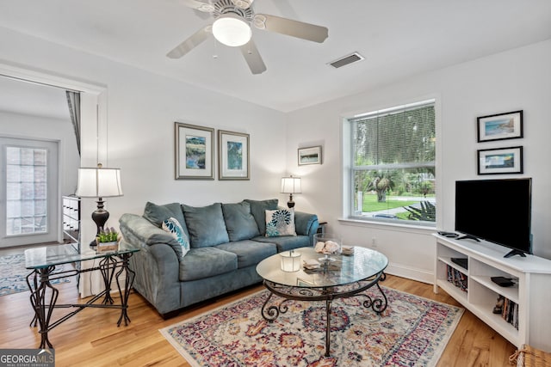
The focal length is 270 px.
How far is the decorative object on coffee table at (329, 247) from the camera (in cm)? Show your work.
Endpoints: (313, 247), (341, 247)
Actual size ≈ 25.7 cm
Apparent size = 341 − 313 = 28 px
Distance = focal length × actual size ÷ apparent size = 270 × 25.7 ÷ 28 = 247.8 cm
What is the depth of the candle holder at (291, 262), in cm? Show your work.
Endpoints: (291, 250), (291, 272)
Actual size ≈ 19.4 cm
Apparent size = 272 − 250 = 22 px
Distance = focal length × actual size ÷ apparent size = 270 × 19.4 ÷ 22 = 238.1 cm
